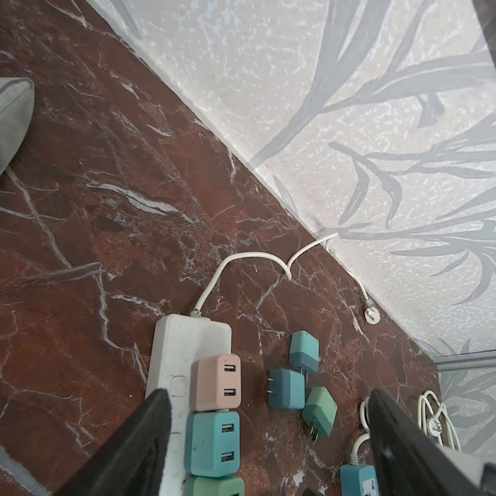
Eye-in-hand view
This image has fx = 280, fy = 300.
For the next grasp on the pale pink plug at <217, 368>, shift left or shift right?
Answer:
Left.
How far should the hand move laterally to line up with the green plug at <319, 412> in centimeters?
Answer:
6.8 centimeters right.
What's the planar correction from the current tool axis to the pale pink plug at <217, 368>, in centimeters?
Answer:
4.5 centimeters left, 10.9 centimeters down.
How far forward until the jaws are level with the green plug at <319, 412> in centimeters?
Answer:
Roughly 18.1 centimeters.
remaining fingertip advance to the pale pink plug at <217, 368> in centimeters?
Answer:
Roughly 10.7 centimeters.
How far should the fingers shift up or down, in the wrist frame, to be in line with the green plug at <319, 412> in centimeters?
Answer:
27.2 centimeters down.
